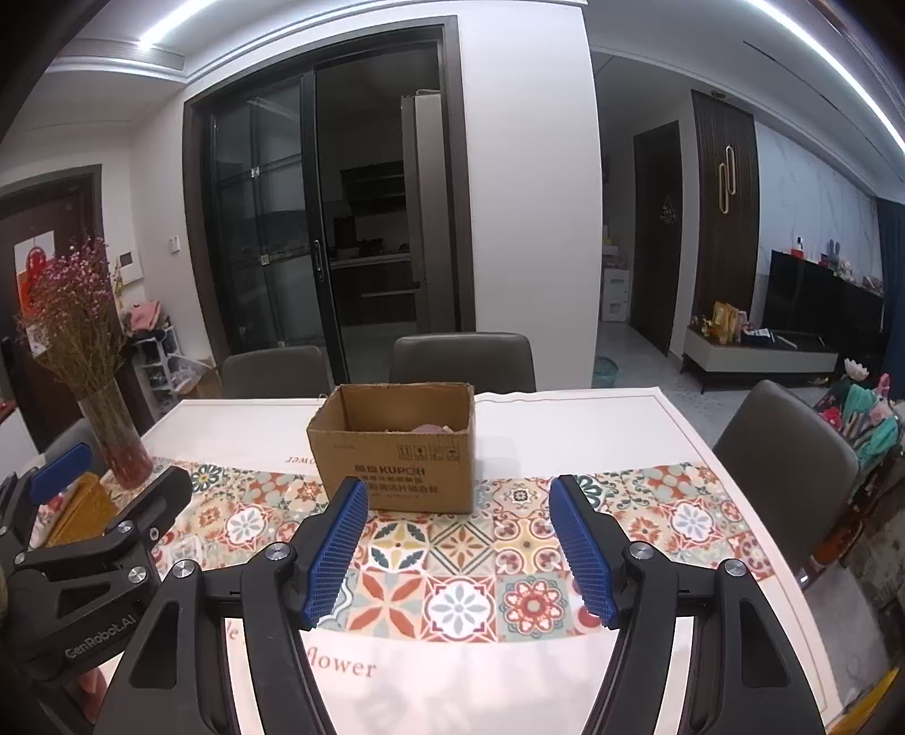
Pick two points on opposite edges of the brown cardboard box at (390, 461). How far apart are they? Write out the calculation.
Actual span ≈ 20.3 cm
Edge pixels: (390, 384), (390, 509)
Span in pixels = 509 - 384 = 125 px
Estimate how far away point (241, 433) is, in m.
0.722
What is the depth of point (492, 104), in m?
1.106
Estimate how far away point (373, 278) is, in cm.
341.2
